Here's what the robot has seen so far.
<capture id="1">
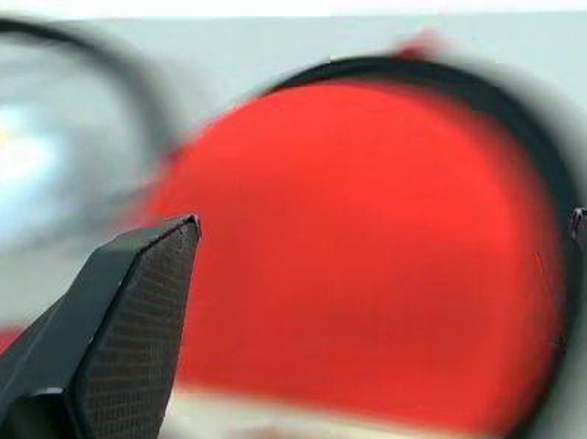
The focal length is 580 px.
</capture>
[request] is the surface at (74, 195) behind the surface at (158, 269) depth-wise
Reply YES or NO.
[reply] YES
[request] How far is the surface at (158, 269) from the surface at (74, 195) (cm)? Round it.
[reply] My estimate is 19 cm.
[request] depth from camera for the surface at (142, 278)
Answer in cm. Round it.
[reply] About 8 cm.
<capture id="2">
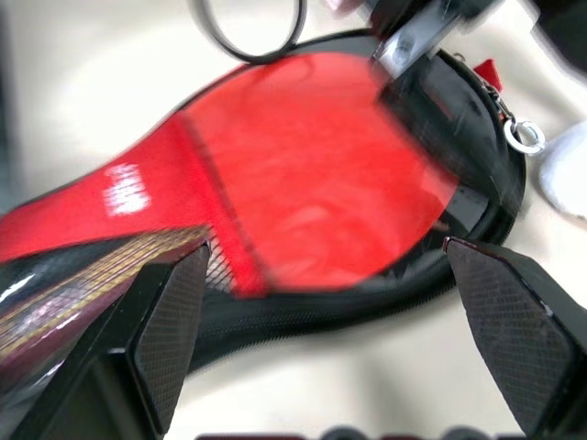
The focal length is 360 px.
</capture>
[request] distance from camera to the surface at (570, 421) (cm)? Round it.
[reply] Somewhere near 6 cm.
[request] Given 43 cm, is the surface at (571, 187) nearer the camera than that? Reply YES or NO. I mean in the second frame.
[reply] YES
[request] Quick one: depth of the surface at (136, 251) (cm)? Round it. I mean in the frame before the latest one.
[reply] Its depth is about 8 cm.
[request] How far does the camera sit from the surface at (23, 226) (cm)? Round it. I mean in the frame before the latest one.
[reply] I'd estimate 25 cm.
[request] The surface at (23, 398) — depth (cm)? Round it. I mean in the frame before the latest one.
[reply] 6 cm.
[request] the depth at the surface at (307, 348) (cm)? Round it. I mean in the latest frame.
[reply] It's about 17 cm away.
